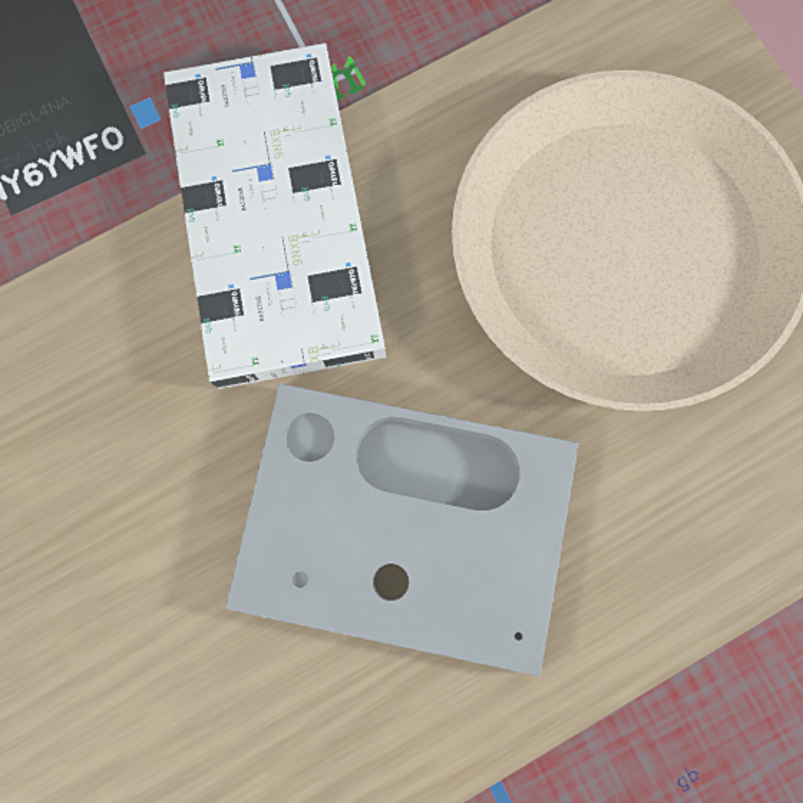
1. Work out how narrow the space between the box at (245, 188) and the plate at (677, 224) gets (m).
0.050 metres
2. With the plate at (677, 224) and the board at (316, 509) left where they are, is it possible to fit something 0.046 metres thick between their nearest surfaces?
No
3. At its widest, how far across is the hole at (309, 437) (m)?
0.028 metres
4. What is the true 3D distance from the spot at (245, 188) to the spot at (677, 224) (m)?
0.262 metres
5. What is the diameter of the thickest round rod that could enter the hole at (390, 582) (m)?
0.020 metres
